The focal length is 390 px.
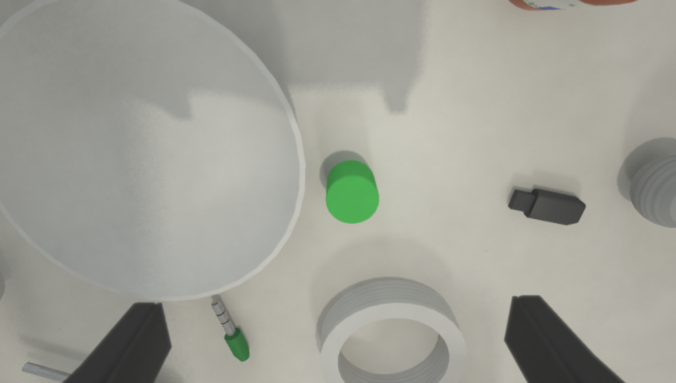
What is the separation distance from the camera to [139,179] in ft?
0.76

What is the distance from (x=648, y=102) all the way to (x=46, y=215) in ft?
1.15

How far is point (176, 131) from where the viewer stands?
0.22 meters

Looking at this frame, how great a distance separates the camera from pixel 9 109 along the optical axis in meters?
0.20

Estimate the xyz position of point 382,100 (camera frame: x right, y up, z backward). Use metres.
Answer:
(0.025, 0.051, -0.219)

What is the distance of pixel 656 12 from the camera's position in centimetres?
20.3

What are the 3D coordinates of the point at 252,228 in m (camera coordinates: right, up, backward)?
(-0.052, -0.022, -0.234)

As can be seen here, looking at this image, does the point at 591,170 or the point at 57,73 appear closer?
the point at 57,73

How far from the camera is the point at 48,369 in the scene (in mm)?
283

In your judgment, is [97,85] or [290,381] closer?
[97,85]

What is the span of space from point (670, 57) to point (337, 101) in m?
0.18

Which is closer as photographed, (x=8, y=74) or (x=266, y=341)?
(x=8, y=74)

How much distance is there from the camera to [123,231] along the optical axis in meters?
0.24

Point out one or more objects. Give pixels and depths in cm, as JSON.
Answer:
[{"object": "bowl", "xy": [145, 146], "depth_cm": 22.5}, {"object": "USB stick", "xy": [548, 205], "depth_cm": 23.6}, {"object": "ball", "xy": [656, 191], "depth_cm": 21.1}, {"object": "cylinder", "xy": [351, 192], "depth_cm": 21.2}, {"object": "plug", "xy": [232, 333], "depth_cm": 27.3}]

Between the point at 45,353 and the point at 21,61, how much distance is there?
0.22m

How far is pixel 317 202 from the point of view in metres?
0.24

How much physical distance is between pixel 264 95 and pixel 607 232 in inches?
9.16

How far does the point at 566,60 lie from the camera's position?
0.694 ft
